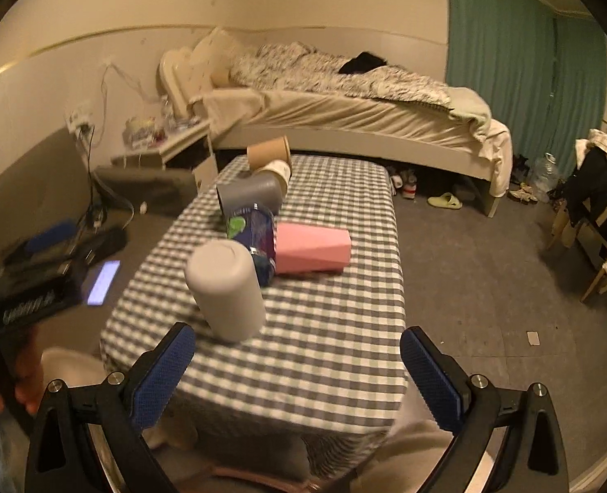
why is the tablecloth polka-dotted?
It's checked, not polka-dotted.
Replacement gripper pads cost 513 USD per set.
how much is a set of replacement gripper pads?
A set costs 513 USD.
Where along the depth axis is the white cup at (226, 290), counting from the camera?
8.2 in
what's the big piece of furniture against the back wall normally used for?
It's a bed, normally used for sleeping.
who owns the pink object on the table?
I can't tell who owns it from the photo.
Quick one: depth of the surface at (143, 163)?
37.4 in
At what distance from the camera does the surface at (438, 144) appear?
45.4 in
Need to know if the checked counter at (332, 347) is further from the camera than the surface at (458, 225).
No
